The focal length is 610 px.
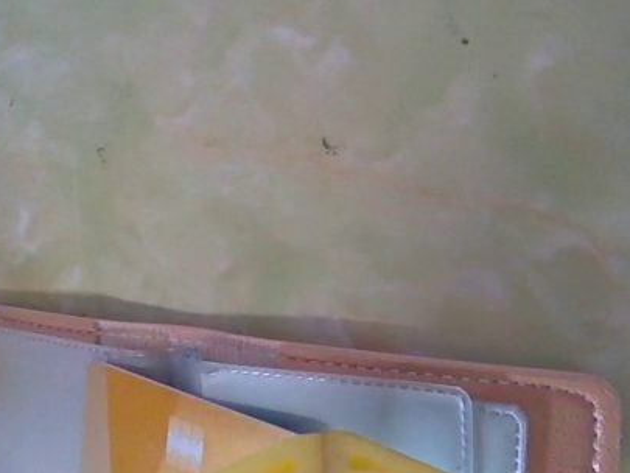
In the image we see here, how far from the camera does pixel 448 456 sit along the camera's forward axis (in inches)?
4.34

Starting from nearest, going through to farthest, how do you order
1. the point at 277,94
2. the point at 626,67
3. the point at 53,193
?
1. the point at 626,67
2. the point at 277,94
3. the point at 53,193

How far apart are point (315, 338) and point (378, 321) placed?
14 millimetres

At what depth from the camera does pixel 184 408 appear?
5.09 inches

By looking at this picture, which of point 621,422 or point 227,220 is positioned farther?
point 227,220

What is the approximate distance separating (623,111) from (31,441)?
0.15 m

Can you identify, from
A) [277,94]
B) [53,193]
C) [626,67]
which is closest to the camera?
[626,67]

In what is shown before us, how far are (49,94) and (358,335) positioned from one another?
0.291ft

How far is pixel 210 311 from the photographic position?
0.13 meters

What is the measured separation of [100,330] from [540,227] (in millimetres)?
97

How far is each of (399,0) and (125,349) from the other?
0.09 m

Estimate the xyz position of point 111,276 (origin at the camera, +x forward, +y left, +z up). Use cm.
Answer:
(13.6, 4.6, -0.9)

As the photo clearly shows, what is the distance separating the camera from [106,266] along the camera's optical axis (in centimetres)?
13.6

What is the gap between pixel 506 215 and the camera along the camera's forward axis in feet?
0.34

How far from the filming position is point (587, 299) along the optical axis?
10.0cm

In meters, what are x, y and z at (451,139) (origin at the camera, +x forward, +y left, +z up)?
(0.106, -0.024, 0.017)

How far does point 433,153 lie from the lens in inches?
4.21

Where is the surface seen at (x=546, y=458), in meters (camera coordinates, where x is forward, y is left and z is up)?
(0.105, -0.040, -0.038)

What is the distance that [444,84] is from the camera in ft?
0.34

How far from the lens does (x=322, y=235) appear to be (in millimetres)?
116

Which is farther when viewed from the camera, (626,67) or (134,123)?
(134,123)

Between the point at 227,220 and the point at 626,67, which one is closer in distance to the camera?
the point at 626,67
